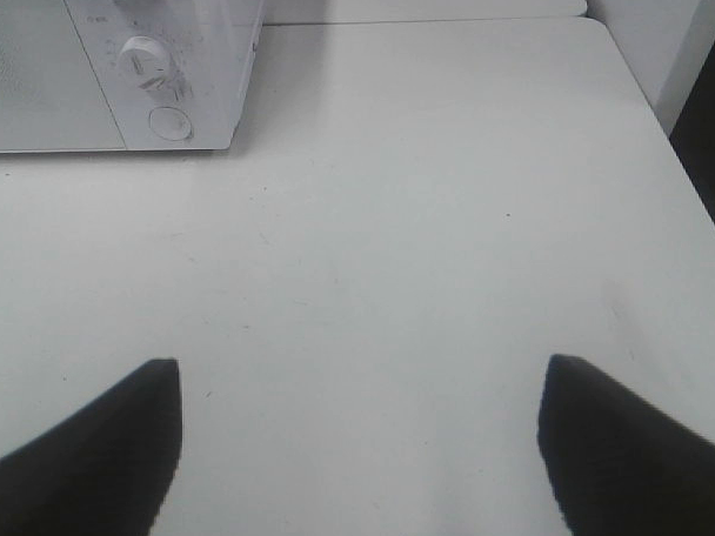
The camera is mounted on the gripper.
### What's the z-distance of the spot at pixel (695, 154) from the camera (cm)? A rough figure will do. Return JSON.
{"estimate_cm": 59}

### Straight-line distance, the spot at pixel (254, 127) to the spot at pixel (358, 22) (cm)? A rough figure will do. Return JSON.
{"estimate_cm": 21}

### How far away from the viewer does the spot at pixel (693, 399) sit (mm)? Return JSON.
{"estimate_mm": 378}

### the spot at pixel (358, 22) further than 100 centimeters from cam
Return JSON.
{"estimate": false}

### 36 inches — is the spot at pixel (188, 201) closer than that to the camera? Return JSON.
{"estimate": true}

